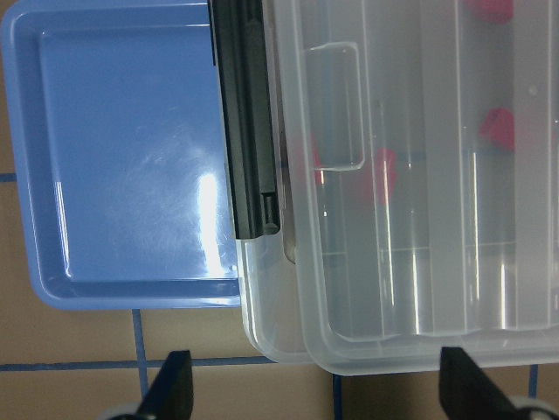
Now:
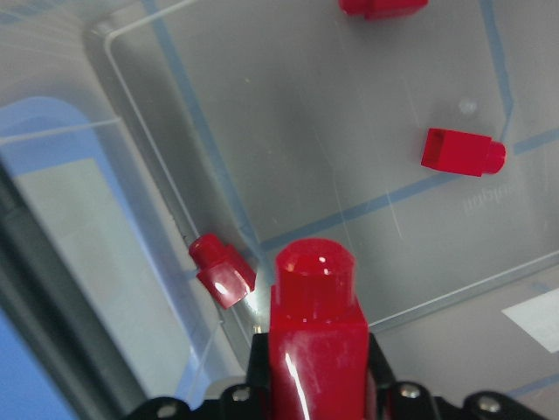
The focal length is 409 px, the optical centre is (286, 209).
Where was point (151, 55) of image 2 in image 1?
out of view
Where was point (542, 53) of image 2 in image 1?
out of view
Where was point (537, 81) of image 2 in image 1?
out of view
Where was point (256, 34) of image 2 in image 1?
out of view
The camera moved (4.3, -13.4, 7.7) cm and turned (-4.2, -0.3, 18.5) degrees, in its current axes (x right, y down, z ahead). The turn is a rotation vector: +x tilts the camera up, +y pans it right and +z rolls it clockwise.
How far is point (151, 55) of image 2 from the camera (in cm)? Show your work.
Same point in image 1: out of view, so can't triangulate
Estimated depth ≈ 32.6 cm
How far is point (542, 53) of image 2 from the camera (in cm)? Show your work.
Same point in image 1: out of view, so can't triangulate
Estimated depth ≈ 34.3 cm
